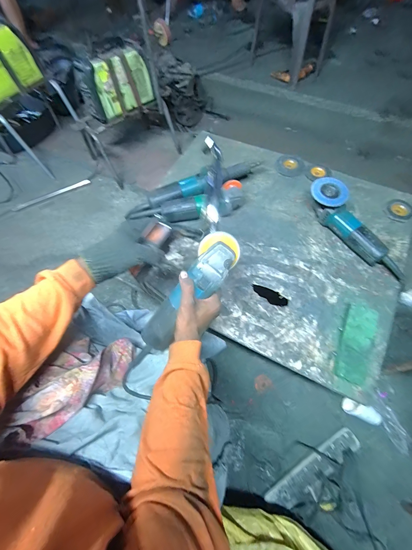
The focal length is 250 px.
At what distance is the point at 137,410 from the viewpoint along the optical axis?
428 mm

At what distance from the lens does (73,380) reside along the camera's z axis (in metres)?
0.443

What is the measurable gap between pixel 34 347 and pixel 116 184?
108.6 cm

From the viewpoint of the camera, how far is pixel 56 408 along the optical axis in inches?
16.04

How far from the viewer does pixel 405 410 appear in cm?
91.8

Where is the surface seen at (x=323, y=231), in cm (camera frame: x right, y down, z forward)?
(34.3, -12.6, 72.5)

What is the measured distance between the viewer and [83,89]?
1.020 m

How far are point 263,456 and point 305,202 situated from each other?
2.691 ft

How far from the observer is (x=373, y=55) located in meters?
1.913

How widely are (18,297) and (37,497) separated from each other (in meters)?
0.257

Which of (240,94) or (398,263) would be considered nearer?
(398,263)

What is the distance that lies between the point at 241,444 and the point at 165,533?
0.646m

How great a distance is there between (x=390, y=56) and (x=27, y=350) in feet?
9.434

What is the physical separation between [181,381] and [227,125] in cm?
182.1

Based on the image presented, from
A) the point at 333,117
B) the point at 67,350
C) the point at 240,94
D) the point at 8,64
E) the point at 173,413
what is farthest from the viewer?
the point at 240,94

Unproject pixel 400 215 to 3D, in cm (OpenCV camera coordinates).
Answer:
(57.4, -17.5, 73.5)

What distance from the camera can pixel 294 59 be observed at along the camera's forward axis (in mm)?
1697

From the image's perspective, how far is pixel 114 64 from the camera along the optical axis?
3.333 feet

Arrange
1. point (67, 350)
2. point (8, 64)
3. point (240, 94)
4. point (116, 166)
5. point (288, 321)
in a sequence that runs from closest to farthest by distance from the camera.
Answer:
point (67, 350) < point (288, 321) < point (8, 64) < point (116, 166) < point (240, 94)

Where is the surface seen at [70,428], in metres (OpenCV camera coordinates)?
(-0.225, 0.255, 0.414)

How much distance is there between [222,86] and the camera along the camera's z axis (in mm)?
1891

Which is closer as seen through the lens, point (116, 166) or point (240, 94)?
point (116, 166)

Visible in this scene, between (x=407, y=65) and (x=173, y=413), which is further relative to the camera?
(x=407, y=65)
